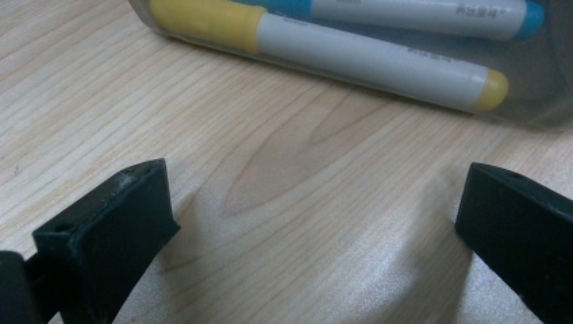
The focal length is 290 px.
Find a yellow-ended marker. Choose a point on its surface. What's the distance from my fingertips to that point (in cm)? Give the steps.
Where the fingertips would meet: at (311, 181), depth ~ 11.4 cm
Yellow-ended marker: at (407, 70), depth ~ 10.6 cm
Forward = object depth - fingertip depth = 10.6 - 11.4 = -0.8 cm
Right of the fingertips ~ 3.4 cm
Down from the fingertips ~ -4.1 cm
Distance = sqrt(forward**2 + right**2 + down**2) = sqrt((-0.8)**2 + 3.4**2 + (-4.1)**2) = 5.4 cm
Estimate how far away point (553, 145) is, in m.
0.113
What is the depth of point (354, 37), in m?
0.109
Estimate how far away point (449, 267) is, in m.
0.094
